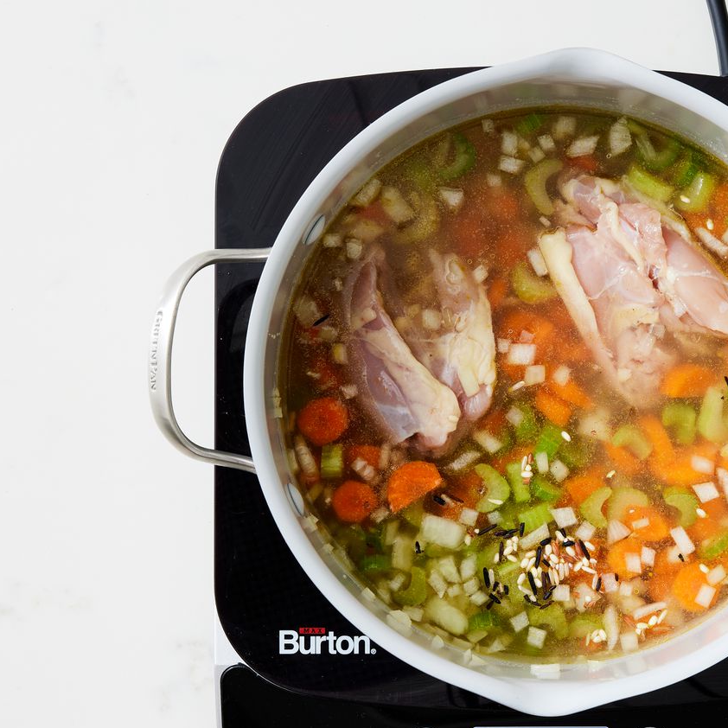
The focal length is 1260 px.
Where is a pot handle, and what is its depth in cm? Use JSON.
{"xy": [166, 350], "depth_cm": 51.8}
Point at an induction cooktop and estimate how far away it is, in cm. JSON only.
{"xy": [443, 727], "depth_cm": 60.7}
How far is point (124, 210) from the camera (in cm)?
63.9
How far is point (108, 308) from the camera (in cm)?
64.1
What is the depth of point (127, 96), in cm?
64.1
